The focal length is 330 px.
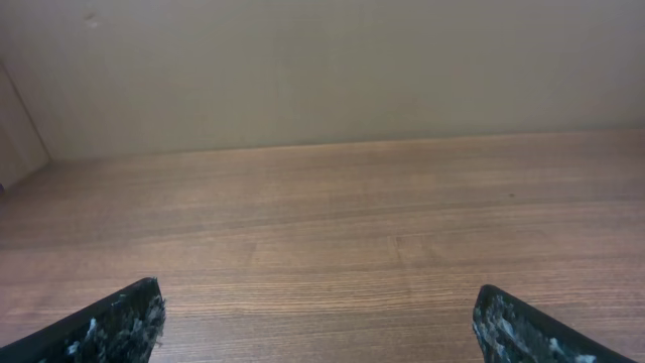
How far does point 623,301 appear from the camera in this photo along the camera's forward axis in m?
0.28

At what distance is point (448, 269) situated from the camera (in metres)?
0.33

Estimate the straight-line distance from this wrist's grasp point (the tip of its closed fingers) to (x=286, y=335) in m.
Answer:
0.21

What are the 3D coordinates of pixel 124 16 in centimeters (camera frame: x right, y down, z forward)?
(-32.6, -27.2, 53.0)

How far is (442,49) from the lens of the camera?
1.827 feet

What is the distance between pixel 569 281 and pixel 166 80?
643mm

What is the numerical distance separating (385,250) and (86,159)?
61.8 cm

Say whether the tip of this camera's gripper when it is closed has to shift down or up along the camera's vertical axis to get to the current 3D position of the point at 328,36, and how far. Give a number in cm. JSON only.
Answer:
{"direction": "up", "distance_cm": 27.8}

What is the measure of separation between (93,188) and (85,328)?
57.7 centimetres

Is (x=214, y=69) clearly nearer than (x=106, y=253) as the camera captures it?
No

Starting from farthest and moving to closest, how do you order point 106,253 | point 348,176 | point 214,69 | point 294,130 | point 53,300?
1. point 294,130
2. point 214,69
3. point 348,176
4. point 106,253
5. point 53,300

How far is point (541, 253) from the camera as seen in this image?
341 millimetres

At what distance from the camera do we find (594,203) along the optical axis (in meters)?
0.41

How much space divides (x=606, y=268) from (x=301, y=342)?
30.4 cm

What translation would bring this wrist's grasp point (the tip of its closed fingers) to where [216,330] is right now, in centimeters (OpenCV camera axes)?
(-9.3, 9.6, 19.1)

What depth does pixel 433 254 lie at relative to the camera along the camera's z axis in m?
0.35

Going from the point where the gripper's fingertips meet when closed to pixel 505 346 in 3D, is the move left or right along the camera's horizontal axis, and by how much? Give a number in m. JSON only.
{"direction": "right", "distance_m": 0.047}

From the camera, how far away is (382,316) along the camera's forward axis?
0.946ft

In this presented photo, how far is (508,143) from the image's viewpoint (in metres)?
0.58

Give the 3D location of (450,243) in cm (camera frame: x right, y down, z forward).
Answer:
(14.3, 6.8, 36.4)

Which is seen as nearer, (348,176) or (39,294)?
(39,294)

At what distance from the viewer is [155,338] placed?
0.09 m

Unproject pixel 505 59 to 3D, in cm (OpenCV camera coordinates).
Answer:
(31.8, -21.3, 56.5)

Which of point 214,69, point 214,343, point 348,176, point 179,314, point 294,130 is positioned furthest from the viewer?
point 294,130

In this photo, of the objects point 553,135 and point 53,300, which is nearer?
point 53,300

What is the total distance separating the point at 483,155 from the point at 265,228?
379mm

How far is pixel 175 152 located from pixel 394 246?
0.48 meters
